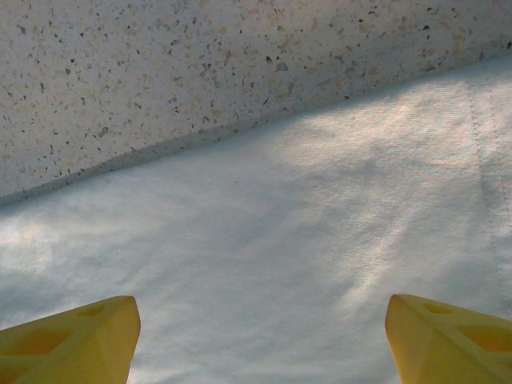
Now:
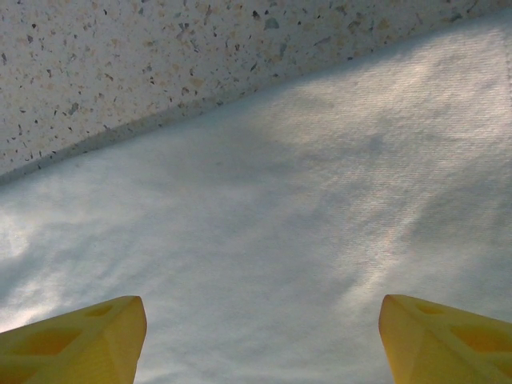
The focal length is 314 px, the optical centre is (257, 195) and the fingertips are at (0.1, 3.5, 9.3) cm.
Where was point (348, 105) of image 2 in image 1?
[347, 135]
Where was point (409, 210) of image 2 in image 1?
[397, 223]
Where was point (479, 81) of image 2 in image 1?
[451, 119]
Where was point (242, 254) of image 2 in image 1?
[253, 260]
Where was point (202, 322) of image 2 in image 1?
[214, 323]
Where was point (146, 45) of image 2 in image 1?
[172, 80]
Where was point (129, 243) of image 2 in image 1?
[149, 251]
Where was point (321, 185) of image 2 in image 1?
[324, 201]
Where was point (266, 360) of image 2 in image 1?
[272, 357]
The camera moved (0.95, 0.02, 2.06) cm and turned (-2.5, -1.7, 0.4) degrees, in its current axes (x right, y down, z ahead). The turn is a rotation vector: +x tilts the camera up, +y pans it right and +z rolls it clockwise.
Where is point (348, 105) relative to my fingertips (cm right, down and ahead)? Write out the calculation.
Match in image 1: (347, 135)
Lens distortion: small
Corrected for the turn = (347, 135) rotated by (2.5, 1.7, -0.4) degrees = (358, 119)
Parallax in y = 119 - 105 = 14 px
Pixels from centre = 119 - 195 = -76 px
Depth = (focal length * move down - pixels from centre * move ahead) / parallax = (314 * 0.02 - (-76) * 2.06) / 14 = (6.28 - (-156.56)) / 14 = 162.84 / 14 = 11.6 cm
Right of the camera = (x - centre x) * depth / focal length = (348 - 257) * 11.6 / 314 = 3.4 cm
Down from the camera = (y - centre y) * depth / focal length = (105 - 195) * 11.6 / 314 = -3.3 cm
Offset = (right, down, depth) - fingertips = (3.4, -3.3, 11.6) - (0.1, 3.5, 9.3) = (3.3, -6.8, 2.3) cm
Is that point where the fingertips would close? no
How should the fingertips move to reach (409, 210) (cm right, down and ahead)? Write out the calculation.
Match in image 1: (397, 223)
Lens distortion: small
Corrected for the turn = (397, 223) rotated by (2.5, 1.7, -0.4) degrees = (408, 209)
Parallax in x = 408 - 409 = -1 px, too small to triangulate
Estimated depth ≈ 11.3 cm
Right of the camera = (x - centre x) * depth / focal length = (409 - 257) * 11.3 / 314 = 5.5 cm
Down from the camera = (y - centre y) * depth / focal length = (210 - 195) * 11.3 / 314 = 0.5 cm
Offset = (right, down, depth) - fingertips = (5.5, 0.5, 11.3) - (0.1, 3.5, 9.3) = (5.4, -3.0, 2.0) cm
Is that point where the fingertips would close? no
